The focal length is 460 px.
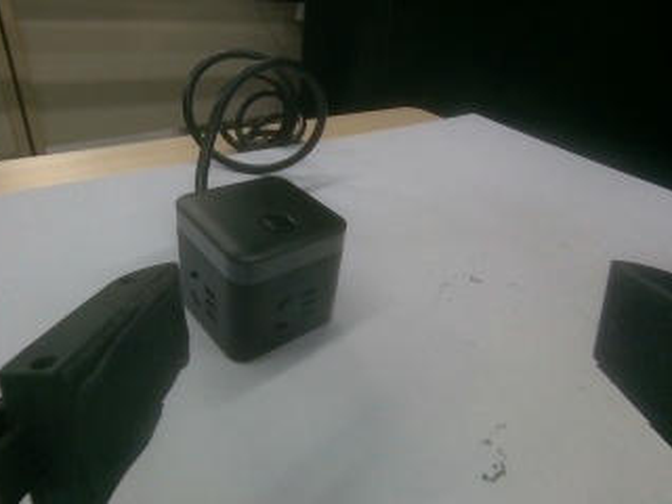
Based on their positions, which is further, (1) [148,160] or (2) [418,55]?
(2) [418,55]

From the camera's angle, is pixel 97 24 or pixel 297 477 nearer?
pixel 297 477

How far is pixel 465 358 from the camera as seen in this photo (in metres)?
0.225

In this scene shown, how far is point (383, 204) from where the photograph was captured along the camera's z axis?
34.8 cm

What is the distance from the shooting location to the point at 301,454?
0.563ft

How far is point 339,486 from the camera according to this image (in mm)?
163

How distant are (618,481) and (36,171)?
42.6 cm

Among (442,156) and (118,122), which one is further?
(118,122)

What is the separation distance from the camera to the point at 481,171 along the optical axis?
43.4cm

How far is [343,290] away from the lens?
256 millimetres

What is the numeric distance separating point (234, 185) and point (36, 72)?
1.322 metres

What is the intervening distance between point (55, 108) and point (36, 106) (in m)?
0.045

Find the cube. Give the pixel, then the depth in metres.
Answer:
[259, 261], 0.176 metres

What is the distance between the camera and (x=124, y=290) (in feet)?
0.259

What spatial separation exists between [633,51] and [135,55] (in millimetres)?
1284

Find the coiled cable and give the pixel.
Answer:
(253, 99)

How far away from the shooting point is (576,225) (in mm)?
366

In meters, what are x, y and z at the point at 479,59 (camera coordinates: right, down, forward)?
(0.250, -0.334, 0.783)

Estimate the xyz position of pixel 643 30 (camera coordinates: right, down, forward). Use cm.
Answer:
(38.7, -27.9, 56.0)
